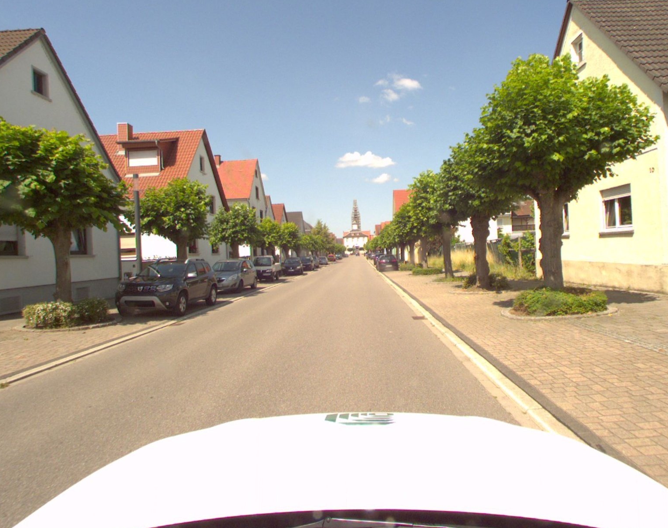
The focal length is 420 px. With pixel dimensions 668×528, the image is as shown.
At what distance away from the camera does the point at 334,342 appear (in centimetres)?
747

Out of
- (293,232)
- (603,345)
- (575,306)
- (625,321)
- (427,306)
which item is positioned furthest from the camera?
(293,232)

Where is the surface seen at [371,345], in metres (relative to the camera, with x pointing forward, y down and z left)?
(7.22, 1.36, -0.66)

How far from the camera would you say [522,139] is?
7.35 metres

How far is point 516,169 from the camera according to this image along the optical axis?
799cm

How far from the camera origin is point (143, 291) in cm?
1194

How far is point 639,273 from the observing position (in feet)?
35.9

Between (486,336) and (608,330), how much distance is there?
1938 millimetres

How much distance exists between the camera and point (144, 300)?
11483 mm

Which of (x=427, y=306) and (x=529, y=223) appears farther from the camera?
(x=529, y=223)

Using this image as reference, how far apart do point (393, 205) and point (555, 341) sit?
74002 mm

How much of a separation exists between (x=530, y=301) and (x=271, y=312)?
6748mm

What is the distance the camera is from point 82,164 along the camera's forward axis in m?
10.3

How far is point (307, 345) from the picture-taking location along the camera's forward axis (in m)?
7.29

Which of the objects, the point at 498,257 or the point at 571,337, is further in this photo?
the point at 498,257

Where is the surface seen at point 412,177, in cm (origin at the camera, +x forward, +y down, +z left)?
(1901, -391, -362)

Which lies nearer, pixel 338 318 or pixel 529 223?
pixel 338 318

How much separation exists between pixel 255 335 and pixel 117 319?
537cm

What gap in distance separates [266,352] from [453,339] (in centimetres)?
325

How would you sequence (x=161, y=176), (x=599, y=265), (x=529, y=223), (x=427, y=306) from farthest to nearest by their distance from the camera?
(x=529, y=223) → (x=161, y=176) → (x=599, y=265) → (x=427, y=306)

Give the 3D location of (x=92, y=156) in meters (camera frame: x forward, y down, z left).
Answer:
(11.11, -2.74, 6.18)

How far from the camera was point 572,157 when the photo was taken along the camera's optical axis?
8.08 m

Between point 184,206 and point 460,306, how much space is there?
11.1 m
